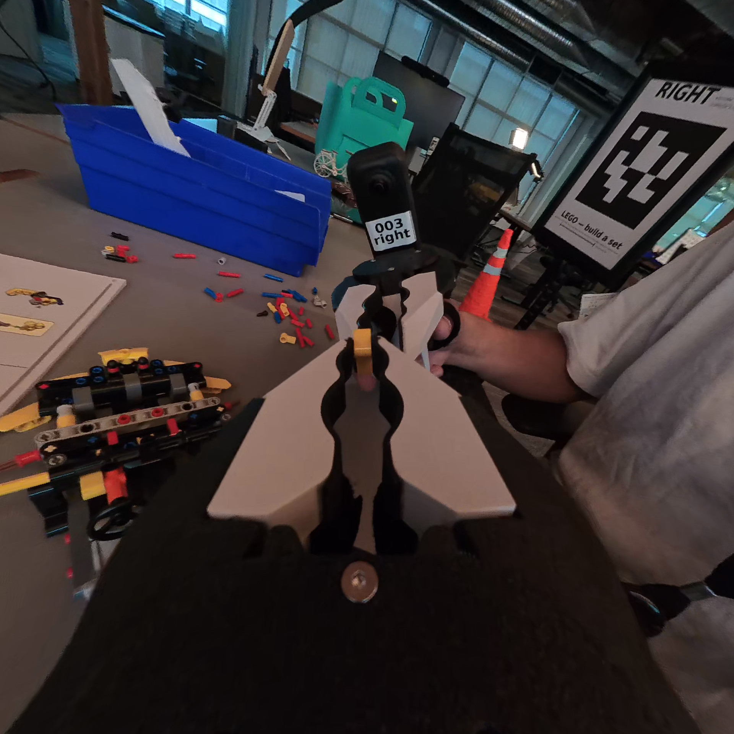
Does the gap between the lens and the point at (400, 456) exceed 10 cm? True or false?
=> false
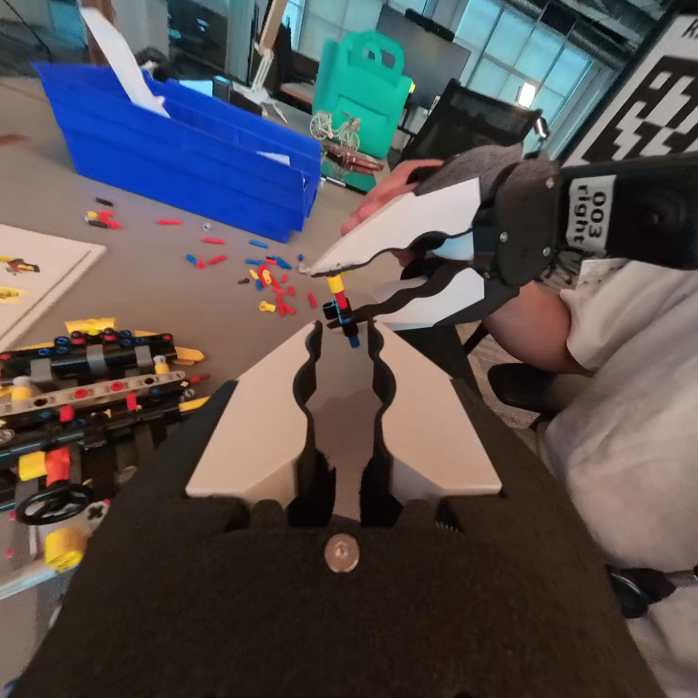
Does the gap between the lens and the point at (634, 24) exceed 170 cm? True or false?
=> true
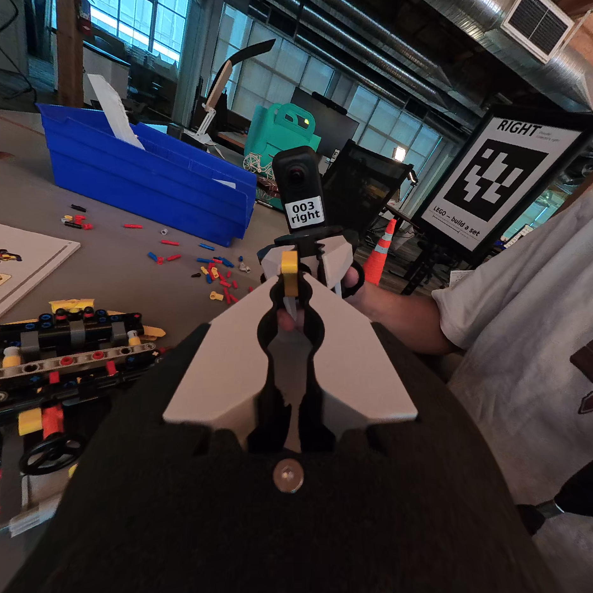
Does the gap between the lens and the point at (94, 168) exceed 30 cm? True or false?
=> true
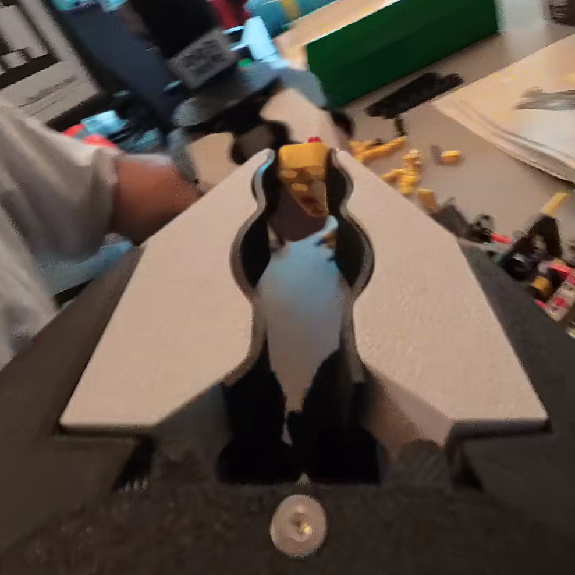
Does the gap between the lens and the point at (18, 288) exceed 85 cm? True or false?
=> false
